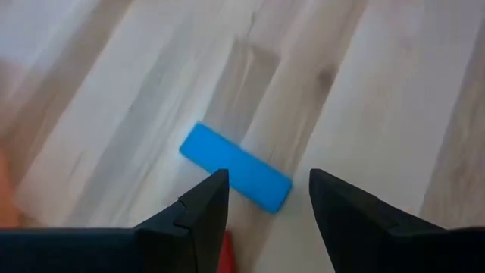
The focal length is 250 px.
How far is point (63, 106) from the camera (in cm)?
18.3
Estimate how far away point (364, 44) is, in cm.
19.0
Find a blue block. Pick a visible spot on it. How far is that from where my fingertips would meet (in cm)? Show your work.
Where the fingertips would meet: pixel (267, 181), depth ≈ 11.0 cm
Blue block: pixel (236, 167), depth ≈ 15.7 cm
Forward = object depth − fingertip depth = 15.7 − 11.0 = 4.7 cm
Right of the fingertips ≈ -1.6 cm
Down from the fingertips ≈ -0.1 cm
Straight-line distance = √(forward² + right² + down²) = √(4.7² + (-1.6)² + (-0.1)²) = 5.0 cm
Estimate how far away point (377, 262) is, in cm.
6.0
